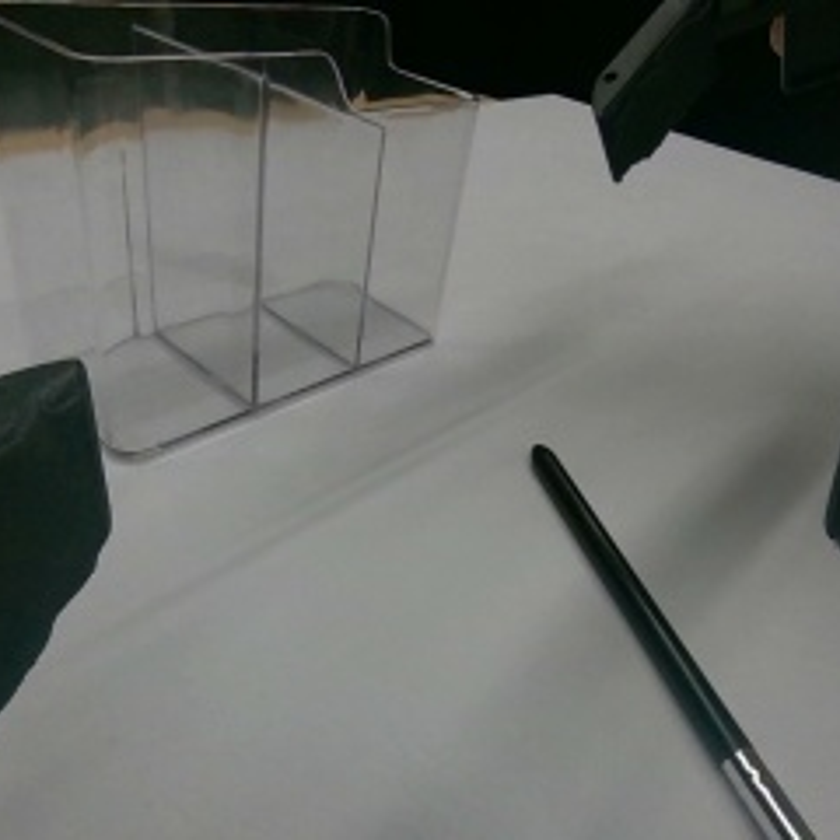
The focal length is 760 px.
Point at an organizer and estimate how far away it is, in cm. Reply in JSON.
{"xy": [232, 166], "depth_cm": 18.0}
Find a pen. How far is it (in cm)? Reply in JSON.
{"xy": [708, 712], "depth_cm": 15.7}
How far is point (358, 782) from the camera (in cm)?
13.9
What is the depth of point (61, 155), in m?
0.16
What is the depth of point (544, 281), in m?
0.34
